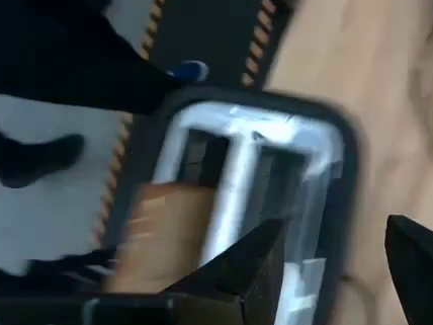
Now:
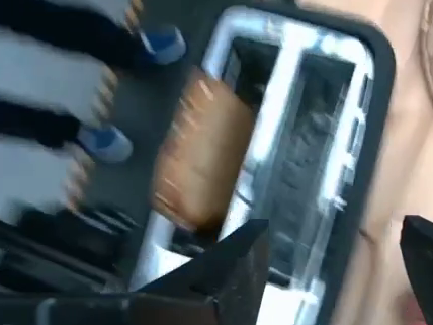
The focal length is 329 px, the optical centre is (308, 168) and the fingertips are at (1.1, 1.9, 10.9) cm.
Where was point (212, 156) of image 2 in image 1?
[173, 254]
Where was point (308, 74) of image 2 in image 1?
[273, 158]
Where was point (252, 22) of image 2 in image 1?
[207, 117]
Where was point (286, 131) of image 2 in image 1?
[250, 216]
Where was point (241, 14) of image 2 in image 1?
[195, 109]
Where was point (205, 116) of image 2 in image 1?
[159, 222]
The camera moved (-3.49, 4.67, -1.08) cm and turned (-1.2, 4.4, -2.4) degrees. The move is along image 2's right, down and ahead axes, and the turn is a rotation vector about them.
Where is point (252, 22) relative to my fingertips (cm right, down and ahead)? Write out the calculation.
In image 1: (207, 117)
Lens distortion: small
Without the rotation = (207, 117) rotated by (1.2, -4.4, 2.4) degrees = (181, 104)
Disparity in y = 104 − 22 = 82 px
Pixels from centre = 104 − 168 = -64 px
Depth = (focal length × move down − pixels from centre × move ahead) / disparity = (329 × 4.67 − (-64) × (-1.08)) / 82 = (1536.43 − 69.12) / 82 = 1467.31 / 82 = 17.9 cm
Right of the camera = (x − centre x) × depth / focal length = (252 − 308) × 17.9 / 329 = -3.0 cm
Down from the camera = (y − centre y) × depth / focal length = (22 − 168) × 17.9 / 329 = -7.9 cm
From the fingertips = (right, down, depth) − fingertips = (-3.0, -7.9, 17.9) − (1.1, 1.9, 10.9) = (-4.1, -9.8, 7.0) cm
Between the fingers? no
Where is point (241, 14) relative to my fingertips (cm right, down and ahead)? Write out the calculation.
In image 1: (195, 109)
Lens distortion: small
Without the rotation = (195, 109) rotated by (1.2, -4.4, 2.4) degrees = (168, 95)
Disparity in y = 95 − 14 = 81 px
Pixels from centre = 95 − 168 = -73 px
Depth = (focal length × move down − pixels from centre × move ahead) / disparity = (329 × 4.67 − (-73) × (-1.08)) / 81 = (1536.43 − 78.84) / 81 = 1457.59 / 81 = 18.0 cm
Right of the camera = (x − centre x) × depth / focal length = (241 − 308) × 18.0 / 329 = -3.7 cm
Down from the camera = (y − centre y) × depth / focal length = (14 − 168) × 18.0 / 329 = -8.4 cm
From the fingertips = (right, down, depth) − fingertips = (-3.7, -8.4, 18.0) − (1.1, 1.9, 10.9) = (-4.8, -10.3, 7.1) cm
Between the fingers? no
